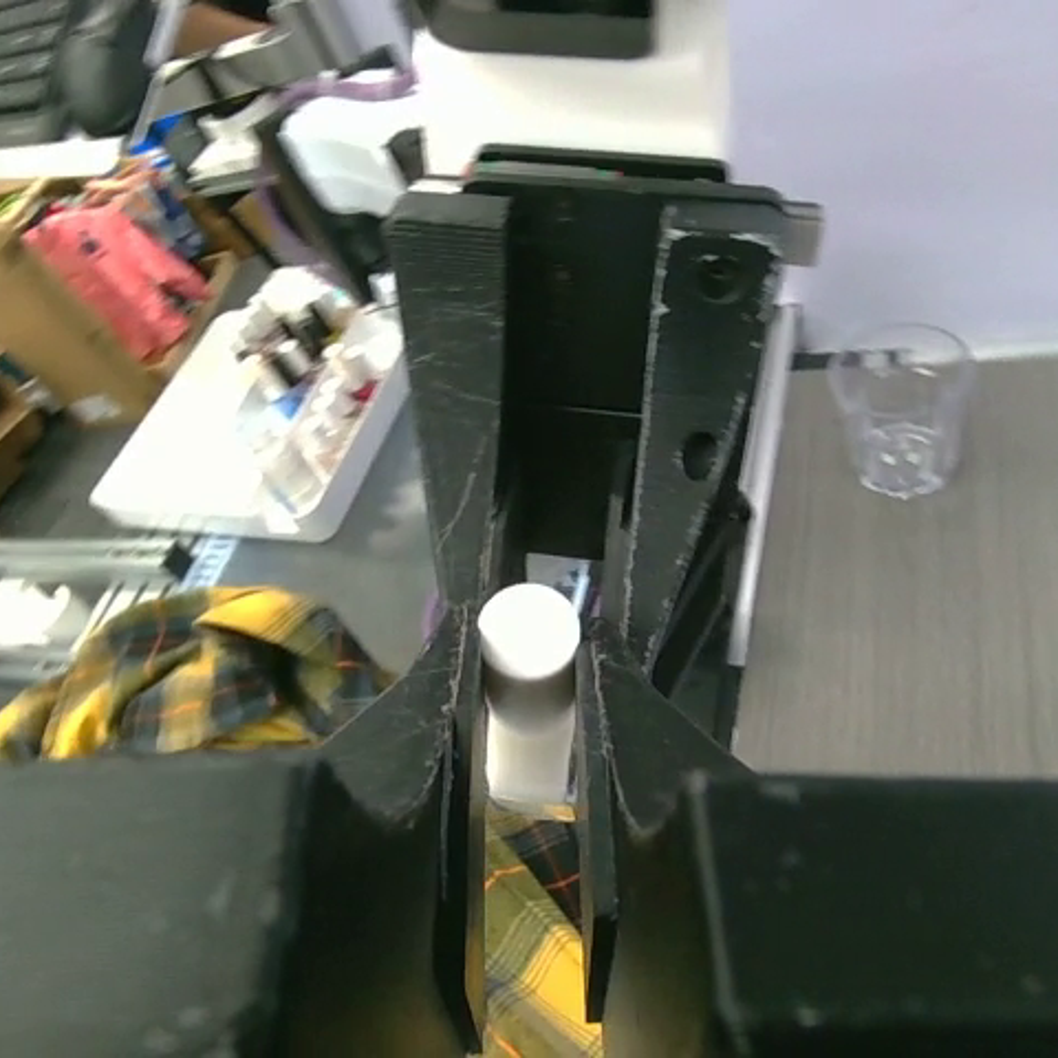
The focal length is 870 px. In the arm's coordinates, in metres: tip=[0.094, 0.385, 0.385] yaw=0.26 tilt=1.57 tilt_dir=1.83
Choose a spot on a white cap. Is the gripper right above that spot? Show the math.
White cap: pixel (527, 640)
Spot straight below the gripper: (773, 1029)
Error right in the image ≈ 0.005 m (measured parallel to the ground, though from here the point appears left of the landing spot)
Error up in the image ≈ -0.013 m (measured parallel to the ground, though from here the point appears above the landing spot)
Image right, in the arm's axes = (cos(yaw), sin(yaw)) = (cos(0.26), sin(0.26)) = (0.966, 0.257)
Image up, in the arm's axes = (-sin(yaw), cos(yaw)) = (-0.257, 0.966)
Move = error right × image right + error up × image up = 0.005 × (0.966, 0.257) + (-0.013) × (-0.257, 0.966) = (0.008, -0.011) m
Goal = tip + move = (0.094, 0.385) + (0.008, -0.011) = (0.102, 0.374) m
Length of the move = √(0.008² + (-0.011)²) = 0.014 m
Lined up (within 0.02 m)? 0.014 < 0.02, so yes
